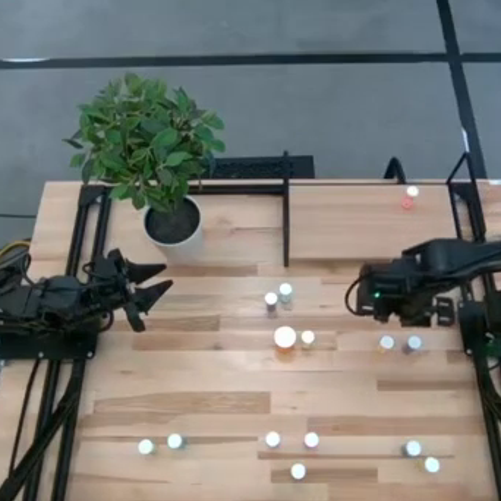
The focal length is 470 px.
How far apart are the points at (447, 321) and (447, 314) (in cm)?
1.3
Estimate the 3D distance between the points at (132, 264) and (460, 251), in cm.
59.6
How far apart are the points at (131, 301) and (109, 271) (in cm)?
6.5
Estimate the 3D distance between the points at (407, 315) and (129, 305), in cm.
50.2
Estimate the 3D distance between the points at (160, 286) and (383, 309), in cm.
42.1
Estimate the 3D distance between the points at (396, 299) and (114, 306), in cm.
52.0
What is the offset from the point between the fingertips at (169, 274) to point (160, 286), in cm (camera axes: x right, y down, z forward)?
-1.0, 2.1, -3.2
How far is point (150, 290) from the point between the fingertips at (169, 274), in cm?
5.7
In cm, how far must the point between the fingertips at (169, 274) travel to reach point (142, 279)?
5.9
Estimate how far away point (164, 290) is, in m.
0.90
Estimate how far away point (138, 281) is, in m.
0.94
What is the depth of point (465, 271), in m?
0.69
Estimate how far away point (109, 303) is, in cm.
86.7
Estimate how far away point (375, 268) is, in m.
0.75
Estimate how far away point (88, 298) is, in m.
0.86
